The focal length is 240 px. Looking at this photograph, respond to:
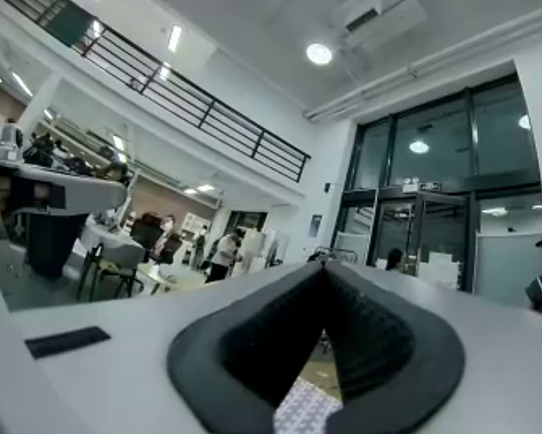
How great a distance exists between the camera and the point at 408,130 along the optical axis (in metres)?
4.38

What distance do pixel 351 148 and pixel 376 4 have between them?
323.2 centimetres

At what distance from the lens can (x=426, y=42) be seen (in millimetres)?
3207

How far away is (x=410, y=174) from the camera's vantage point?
13.723 ft

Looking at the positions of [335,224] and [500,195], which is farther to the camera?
[335,224]

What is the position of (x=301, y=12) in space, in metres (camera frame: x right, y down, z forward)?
(0.446, -3.856, 3.625)

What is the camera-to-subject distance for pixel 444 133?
366.4 centimetres

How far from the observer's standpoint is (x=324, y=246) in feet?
16.94

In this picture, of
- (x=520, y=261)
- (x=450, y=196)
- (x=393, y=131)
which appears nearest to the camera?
(x=520, y=261)

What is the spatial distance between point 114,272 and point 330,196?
165.10 inches

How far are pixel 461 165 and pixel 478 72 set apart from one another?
5.763ft

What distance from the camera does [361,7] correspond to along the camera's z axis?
3.05 metres

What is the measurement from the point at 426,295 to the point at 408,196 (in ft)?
15.32

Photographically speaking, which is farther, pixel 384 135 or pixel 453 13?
pixel 384 135

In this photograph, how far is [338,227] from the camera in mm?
5251

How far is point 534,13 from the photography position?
1.54 meters

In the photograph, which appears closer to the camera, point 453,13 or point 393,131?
point 453,13

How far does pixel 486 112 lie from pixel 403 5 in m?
2.41

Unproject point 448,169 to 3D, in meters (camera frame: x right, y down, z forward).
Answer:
(3.030, -0.672, 3.503)

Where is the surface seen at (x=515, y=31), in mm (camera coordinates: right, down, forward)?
(3912, -2745, 1980)

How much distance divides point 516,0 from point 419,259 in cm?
470.4

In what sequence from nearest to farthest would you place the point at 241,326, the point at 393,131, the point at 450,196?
the point at 241,326 < the point at 450,196 < the point at 393,131

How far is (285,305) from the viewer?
0.10 metres
